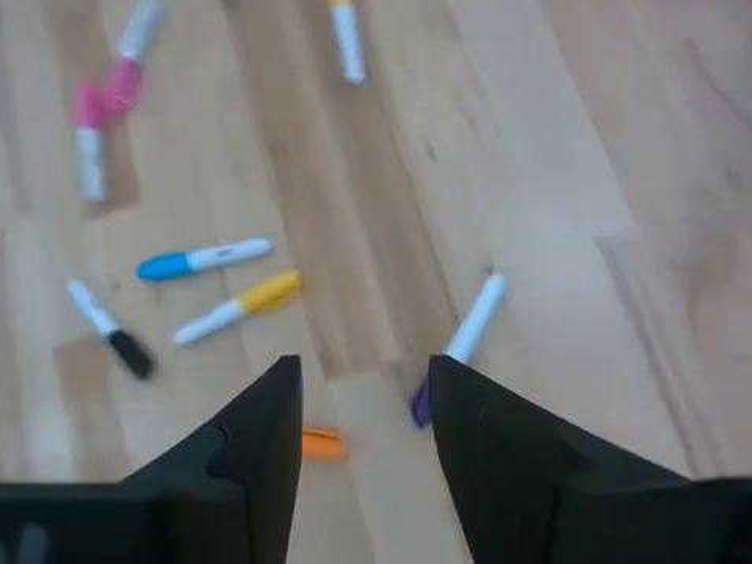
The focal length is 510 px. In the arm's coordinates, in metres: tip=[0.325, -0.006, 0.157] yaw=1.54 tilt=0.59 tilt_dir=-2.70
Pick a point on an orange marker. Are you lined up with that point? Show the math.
Orange marker: pixel (323, 447)
Spot straight below the gripper: (429, 367)
Offset right in the image ≈ -0.057 m
Offset up in the image ≈ -0.042 m
Image right, in the arm's axes = (cos(yaw), sin(yaw)) = (cos(1.54), sin(1.54)) = (0.031, 1.000)
Image up, in the arm's axes = (-sin(yaw), cos(yaw)) = (-1.000, 0.031)
Move = offset right × image right + offset up × image up = -0.057 × (0.031, 1.000) + (-0.042) × (-1.000, 0.031) = (0.040, -0.058) m
Target = tip + move = (0.325, -0.006) + (0.040, -0.058) = (0.365, -0.064) m
Distance to move = √(0.040² + (-0.058)²) = 0.070 m
Lined up (within 0.02 m)? 0.070 ≥ 0.02, so no
